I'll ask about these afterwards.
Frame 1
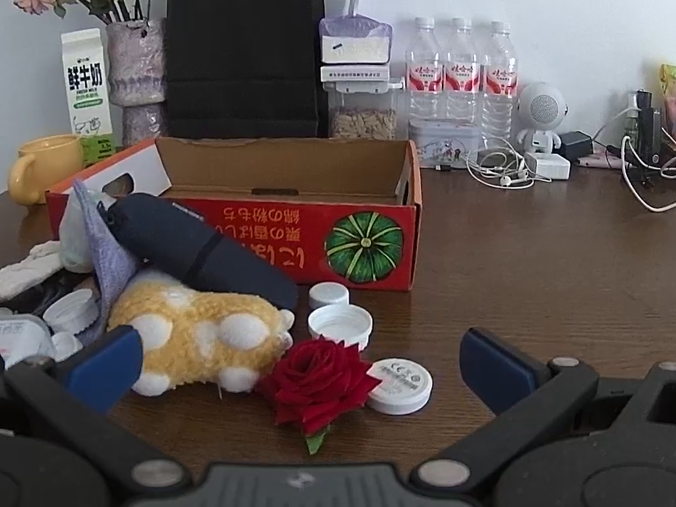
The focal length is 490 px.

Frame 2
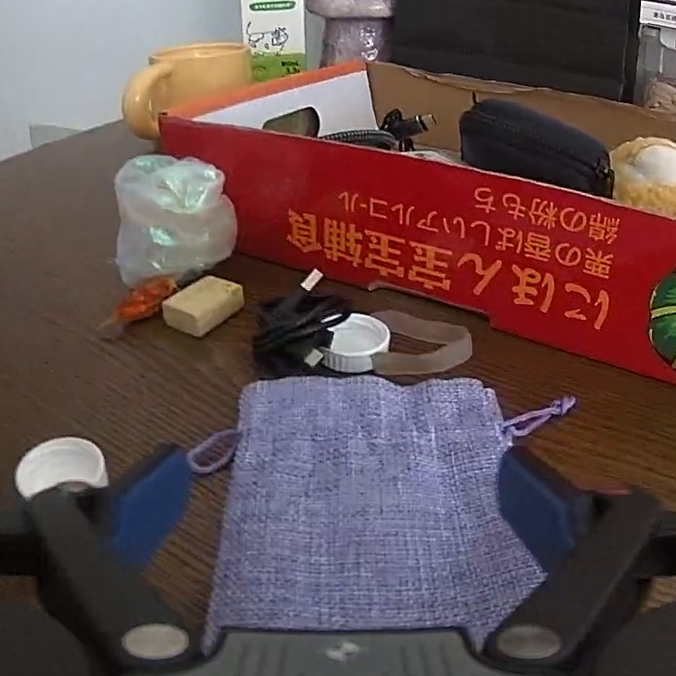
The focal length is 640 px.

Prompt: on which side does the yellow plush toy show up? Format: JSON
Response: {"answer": "right"}

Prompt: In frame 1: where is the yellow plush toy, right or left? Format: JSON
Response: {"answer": "left"}

